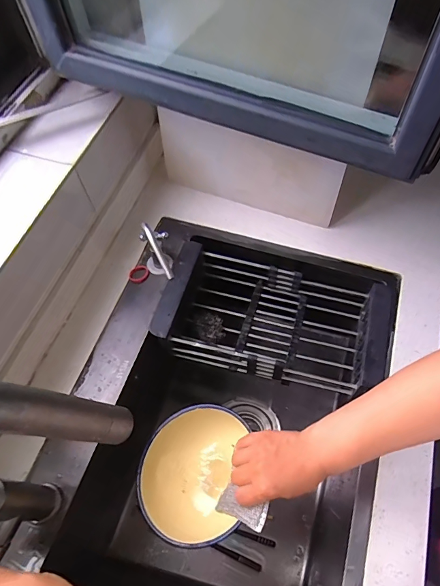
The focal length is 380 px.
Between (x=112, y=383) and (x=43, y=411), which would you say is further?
(x=112, y=383)

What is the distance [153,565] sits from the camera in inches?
23.68

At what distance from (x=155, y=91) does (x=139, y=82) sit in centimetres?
2.4

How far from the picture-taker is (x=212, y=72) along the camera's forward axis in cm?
56.9

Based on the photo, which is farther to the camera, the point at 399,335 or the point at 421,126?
the point at 399,335

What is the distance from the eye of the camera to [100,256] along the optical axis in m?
0.726

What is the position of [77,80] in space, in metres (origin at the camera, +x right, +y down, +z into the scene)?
(-0.201, -0.303, 0.641)

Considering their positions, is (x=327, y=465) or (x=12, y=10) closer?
(x=327, y=465)

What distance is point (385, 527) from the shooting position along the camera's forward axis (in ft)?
1.438

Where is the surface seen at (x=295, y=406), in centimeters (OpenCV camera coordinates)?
(18.1, 27.5, 85.3)

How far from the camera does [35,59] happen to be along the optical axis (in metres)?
0.742

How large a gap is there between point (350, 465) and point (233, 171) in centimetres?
53.1

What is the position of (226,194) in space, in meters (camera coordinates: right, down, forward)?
(0.020, -0.181, 0.769)

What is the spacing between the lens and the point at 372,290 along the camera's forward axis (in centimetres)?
65.5

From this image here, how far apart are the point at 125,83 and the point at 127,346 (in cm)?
37.7

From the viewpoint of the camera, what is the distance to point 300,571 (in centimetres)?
58.6

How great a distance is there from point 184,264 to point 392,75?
684 mm

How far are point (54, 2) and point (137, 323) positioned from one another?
1.430 ft

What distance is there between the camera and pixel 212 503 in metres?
0.494

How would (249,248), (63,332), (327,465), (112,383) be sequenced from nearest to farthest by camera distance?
1. (327,465)
2. (112,383)
3. (63,332)
4. (249,248)

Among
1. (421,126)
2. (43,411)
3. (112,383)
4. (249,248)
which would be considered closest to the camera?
(43,411)

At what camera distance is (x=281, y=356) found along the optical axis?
2.203 ft

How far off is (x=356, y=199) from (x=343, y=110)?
242 millimetres
